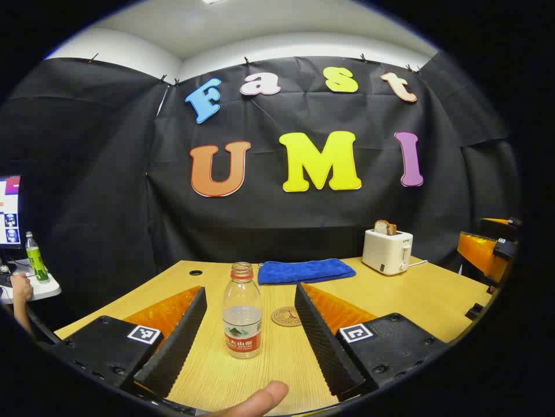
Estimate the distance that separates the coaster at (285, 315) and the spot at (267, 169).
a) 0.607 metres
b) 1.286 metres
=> a)
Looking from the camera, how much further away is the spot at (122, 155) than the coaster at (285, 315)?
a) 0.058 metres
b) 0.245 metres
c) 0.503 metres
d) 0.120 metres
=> b)
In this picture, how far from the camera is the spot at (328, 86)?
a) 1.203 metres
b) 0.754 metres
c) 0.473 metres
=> b)
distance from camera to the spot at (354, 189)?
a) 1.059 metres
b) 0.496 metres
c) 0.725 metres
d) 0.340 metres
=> c)
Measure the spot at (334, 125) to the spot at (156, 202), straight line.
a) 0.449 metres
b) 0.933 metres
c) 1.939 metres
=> b)
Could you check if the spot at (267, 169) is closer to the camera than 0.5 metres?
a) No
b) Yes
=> a)
